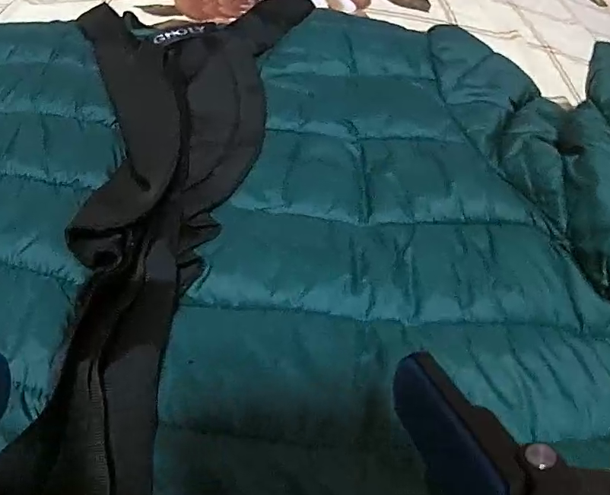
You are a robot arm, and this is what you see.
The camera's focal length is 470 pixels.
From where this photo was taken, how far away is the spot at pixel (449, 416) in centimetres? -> The spot at pixel (449, 416) appears at a camera distance of 9.1 centimetres.
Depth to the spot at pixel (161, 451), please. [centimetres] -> The spot at pixel (161, 451) sits 13.3 centimetres from the camera.
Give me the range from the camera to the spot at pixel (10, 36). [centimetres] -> By my estimate, the spot at pixel (10, 36) is 26.1 centimetres from the camera.
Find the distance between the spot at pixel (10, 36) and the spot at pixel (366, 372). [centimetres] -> The distance separating the spot at pixel (10, 36) and the spot at pixel (366, 372) is roughly 31.8 centimetres.
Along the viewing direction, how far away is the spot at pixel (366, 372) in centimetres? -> The photo places the spot at pixel (366, 372) at a depth of 16.1 centimetres.
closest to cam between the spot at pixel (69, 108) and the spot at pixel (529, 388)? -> In the comparison between the spot at pixel (69, 108) and the spot at pixel (529, 388), the closer to the camera is the spot at pixel (529, 388).
